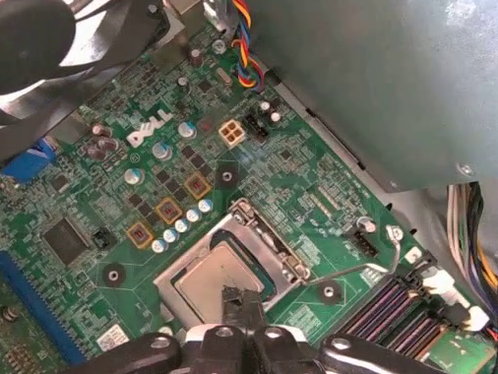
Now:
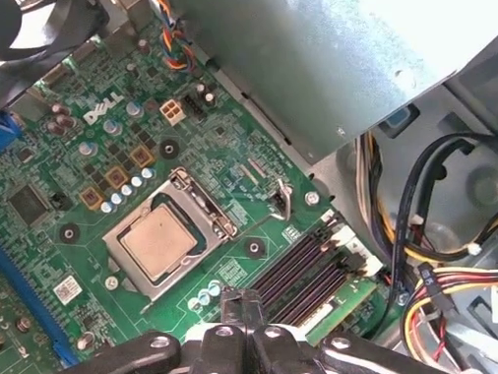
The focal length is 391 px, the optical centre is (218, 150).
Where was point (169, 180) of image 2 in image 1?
[230, 214]
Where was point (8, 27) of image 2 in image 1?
[58, 43]
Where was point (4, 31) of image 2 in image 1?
[53, 49]
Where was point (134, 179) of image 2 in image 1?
[189, 213]
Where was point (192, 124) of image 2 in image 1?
[253, 147]
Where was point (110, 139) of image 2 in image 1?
[158, 164]
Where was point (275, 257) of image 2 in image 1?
[353, 303]
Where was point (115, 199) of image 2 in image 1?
[168, 236]
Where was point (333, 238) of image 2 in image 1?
[425, 284]
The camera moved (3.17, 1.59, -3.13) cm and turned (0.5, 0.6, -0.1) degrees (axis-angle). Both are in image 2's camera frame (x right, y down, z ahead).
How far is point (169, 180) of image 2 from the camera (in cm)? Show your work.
Match in image 1: (230, 214)
Lens distortion: small
Corrected for the turn = (230, 214) rotated by (-0.5, -0.6, 0.1) degrees = (226, 218)
Shift in x = 226 - 169 = 57 px
Pixels from centre = 226 - 218 = 8 px
Depth = (focal length × move right - pixels from centre × move ahead) / shift = (391 × 3.17 - 8 × (-3.13)) / 57 = (1239.47 - (-25.04)) / 57 = 1264.51 / 57 = 22.2 cm
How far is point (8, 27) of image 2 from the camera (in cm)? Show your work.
Match in image 1: (58, 43)
Lens distortion: small
Corrected for the turn = (58, 43) rotated by (-0.5, -0.6, 0.1) degrees = (54, 46)
Shift in x = 54 - 8 = 46 px
Pixels from centre = 54 - 218 = -164 px
Depth = (focal length × move right - pixels from centre × move ahead) / shift = (391 × 3.17 - (-164) × (-3.13)) / 46 = (1239.47 - 513.32) / 46 = 726.15 / 46 = 15.8 cm
